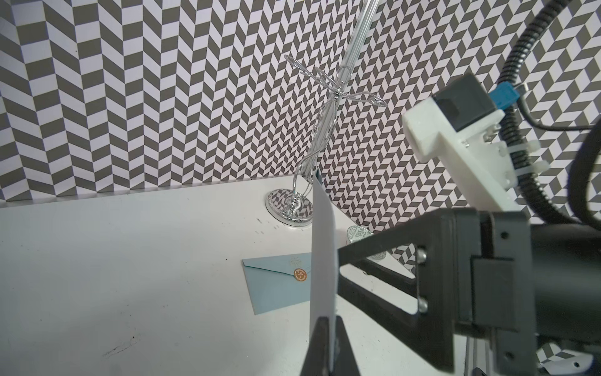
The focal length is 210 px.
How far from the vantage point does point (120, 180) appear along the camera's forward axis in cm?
42.1

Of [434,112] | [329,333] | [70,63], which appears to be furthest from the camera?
[70,63]

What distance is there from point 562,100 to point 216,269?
78.6 cm

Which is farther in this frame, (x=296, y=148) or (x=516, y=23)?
(x=296, y=148)

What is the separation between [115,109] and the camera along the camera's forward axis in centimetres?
35.7

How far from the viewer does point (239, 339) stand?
31.8 cm

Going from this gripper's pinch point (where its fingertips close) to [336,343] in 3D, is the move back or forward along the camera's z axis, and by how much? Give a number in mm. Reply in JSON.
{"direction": "back", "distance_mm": 23}

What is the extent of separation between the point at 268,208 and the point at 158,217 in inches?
9.54

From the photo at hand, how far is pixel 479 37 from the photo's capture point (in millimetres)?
513

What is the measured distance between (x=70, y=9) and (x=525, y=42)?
1.627ft

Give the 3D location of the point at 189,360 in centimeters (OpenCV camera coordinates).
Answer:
(-17.1, 19.5, 27.5)

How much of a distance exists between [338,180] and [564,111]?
0.593 meters

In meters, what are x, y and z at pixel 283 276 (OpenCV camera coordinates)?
(-0.073, 0.145, 0.436)

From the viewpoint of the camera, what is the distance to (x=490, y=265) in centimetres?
9.1

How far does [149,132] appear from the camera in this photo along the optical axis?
1.351 feet

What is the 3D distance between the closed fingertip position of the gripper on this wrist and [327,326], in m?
0.013

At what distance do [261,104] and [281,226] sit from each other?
31.2 centimetres

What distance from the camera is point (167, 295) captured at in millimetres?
323

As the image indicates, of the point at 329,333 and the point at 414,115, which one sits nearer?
the point at 329,333

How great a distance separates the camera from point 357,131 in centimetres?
74.1

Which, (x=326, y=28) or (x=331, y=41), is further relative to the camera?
(x=331, y=41)

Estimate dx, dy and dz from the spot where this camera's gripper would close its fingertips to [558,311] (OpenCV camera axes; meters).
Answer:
(0.113, -0.002, 0.003)

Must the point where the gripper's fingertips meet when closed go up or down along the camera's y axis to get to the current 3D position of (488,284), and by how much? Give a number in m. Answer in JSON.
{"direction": "up", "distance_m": 0.017}

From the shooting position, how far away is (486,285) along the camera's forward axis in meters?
0.091

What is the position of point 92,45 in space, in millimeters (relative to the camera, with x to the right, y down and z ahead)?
(-327, -211, 304)

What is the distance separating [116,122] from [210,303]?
13.32 inches

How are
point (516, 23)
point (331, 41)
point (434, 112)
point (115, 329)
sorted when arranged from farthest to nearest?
point (331, 41) > point (516, 23) > point (115, 329) > point (434, 112)
